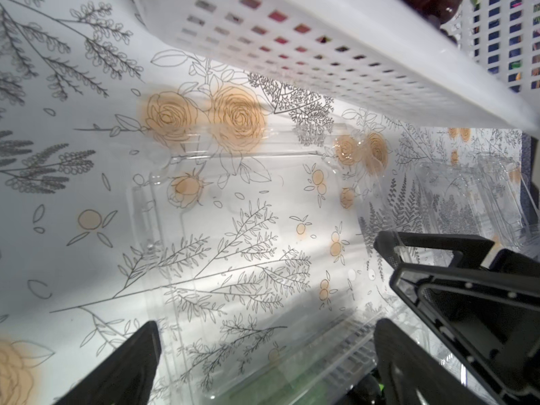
What is the separation between the fingertips and the white basket at pixel column 285, row 46? Use meters. 0.113 meters.
